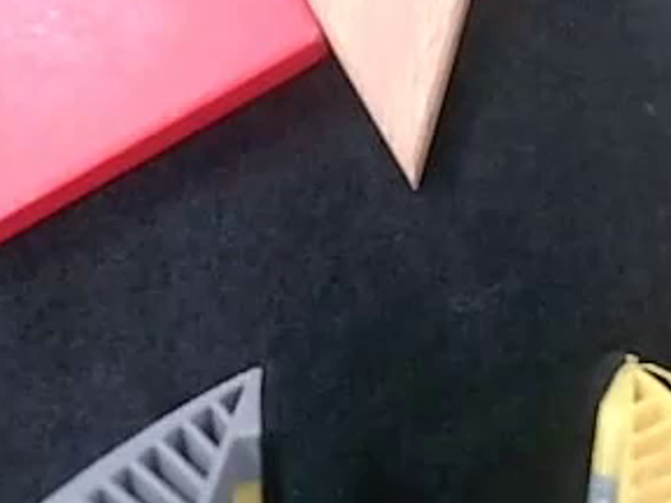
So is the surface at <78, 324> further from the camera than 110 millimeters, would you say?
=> yes
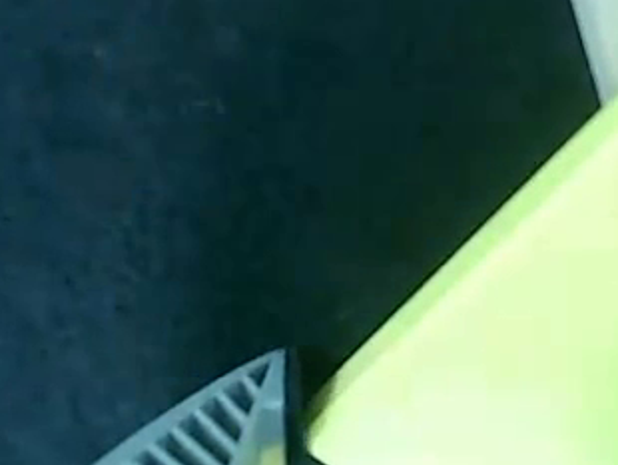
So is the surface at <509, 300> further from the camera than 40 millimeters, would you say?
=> yes
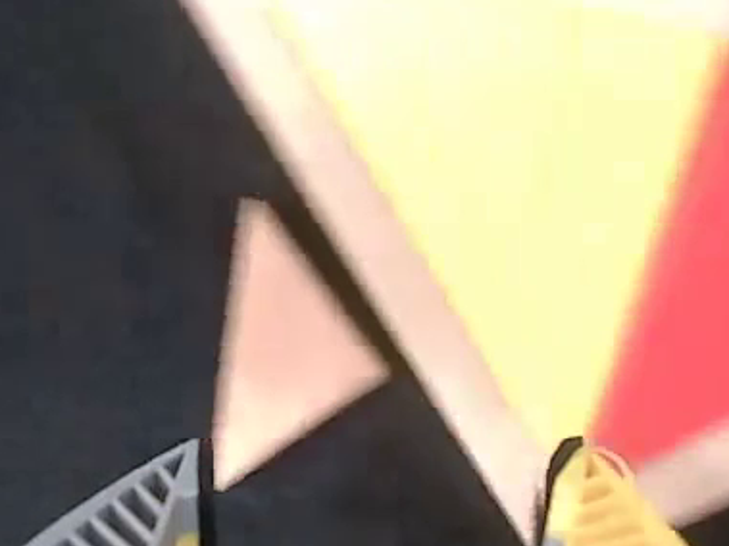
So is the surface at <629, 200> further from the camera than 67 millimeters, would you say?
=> yes
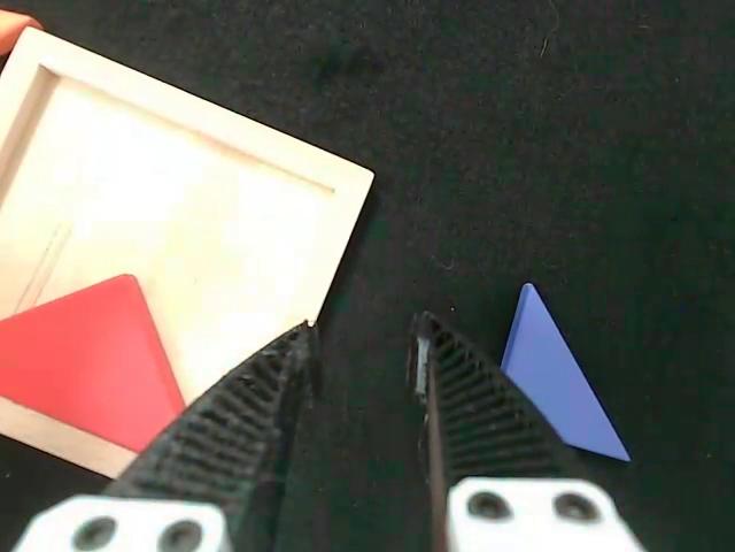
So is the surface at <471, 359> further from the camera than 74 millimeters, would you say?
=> yes
